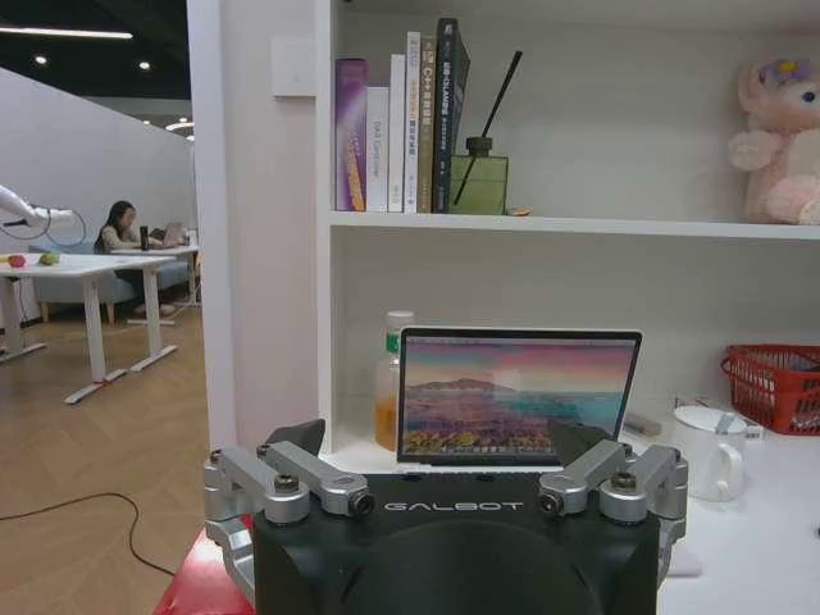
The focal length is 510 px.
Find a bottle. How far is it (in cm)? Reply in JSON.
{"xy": [379, 426], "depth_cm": 75.4}
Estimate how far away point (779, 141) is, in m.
0.80
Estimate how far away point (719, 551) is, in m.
0.54
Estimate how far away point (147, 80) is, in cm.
545.0
